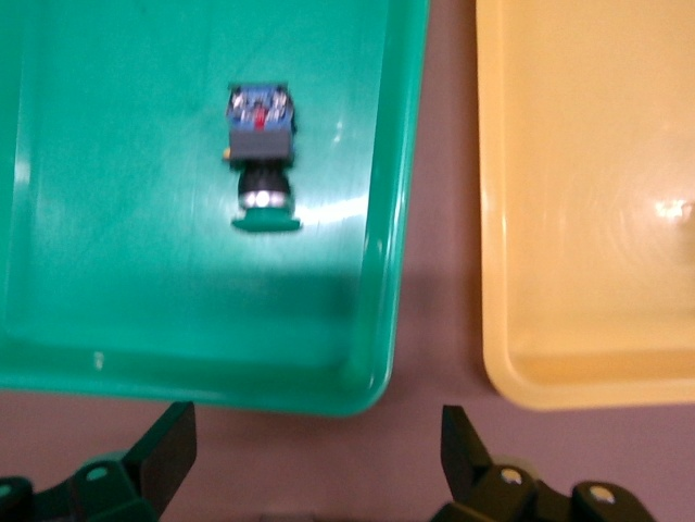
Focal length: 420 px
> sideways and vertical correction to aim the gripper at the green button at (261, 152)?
left by 1.4 inches, up by 4.4 inches
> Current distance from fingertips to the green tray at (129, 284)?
6.3 inches
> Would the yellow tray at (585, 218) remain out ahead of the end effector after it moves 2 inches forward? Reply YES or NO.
YES
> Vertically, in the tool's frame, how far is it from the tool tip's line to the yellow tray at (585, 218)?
up by 3.0 inches
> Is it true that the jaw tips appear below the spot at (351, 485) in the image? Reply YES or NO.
NO
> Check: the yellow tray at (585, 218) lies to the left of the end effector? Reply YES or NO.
NO
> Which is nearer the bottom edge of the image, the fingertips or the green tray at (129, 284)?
the fingertips
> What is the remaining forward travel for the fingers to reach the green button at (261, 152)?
3.0 inches
